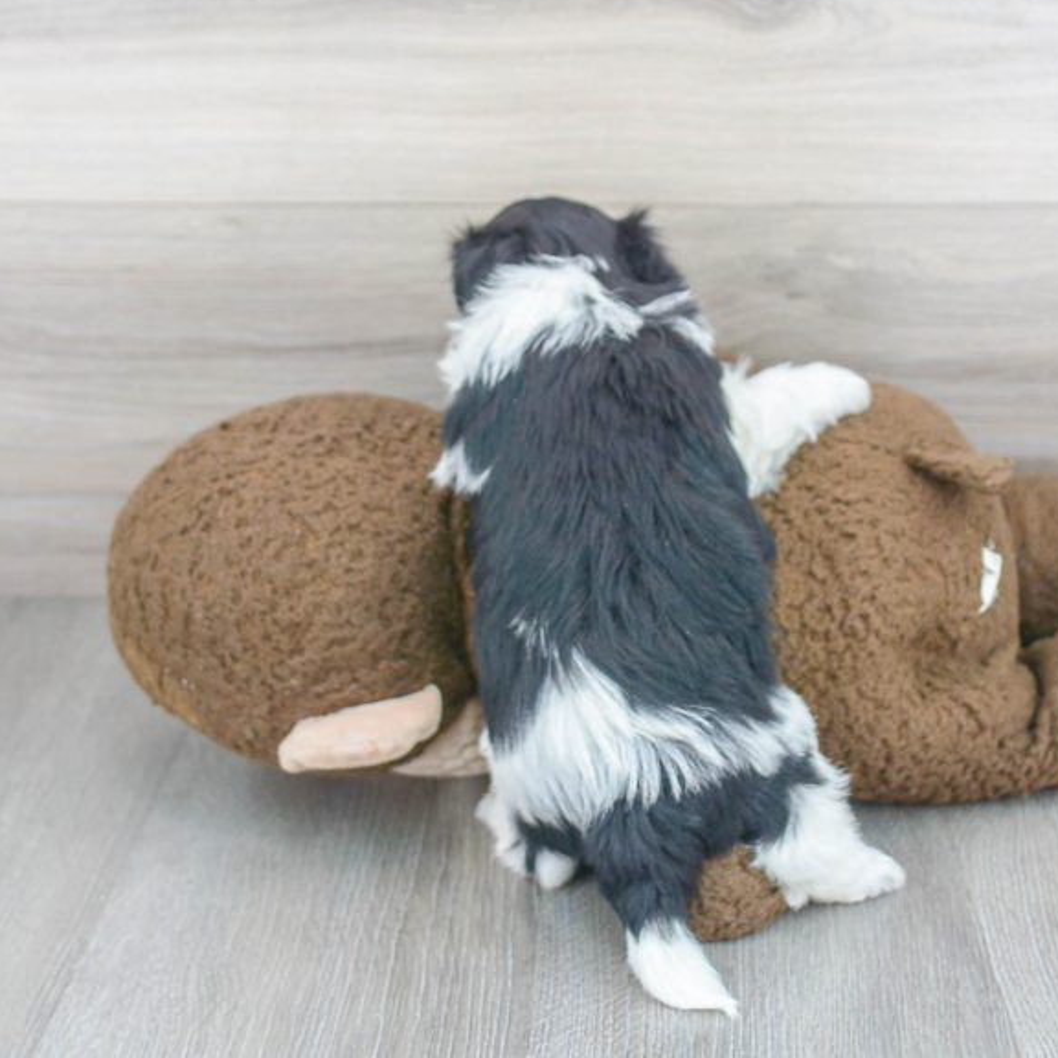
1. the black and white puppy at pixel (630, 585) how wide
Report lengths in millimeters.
Close to 108mm.
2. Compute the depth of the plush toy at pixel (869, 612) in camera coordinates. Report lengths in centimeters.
I'd estimate 66.6cm.
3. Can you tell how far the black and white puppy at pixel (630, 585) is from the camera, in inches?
It's about 23.7in away.
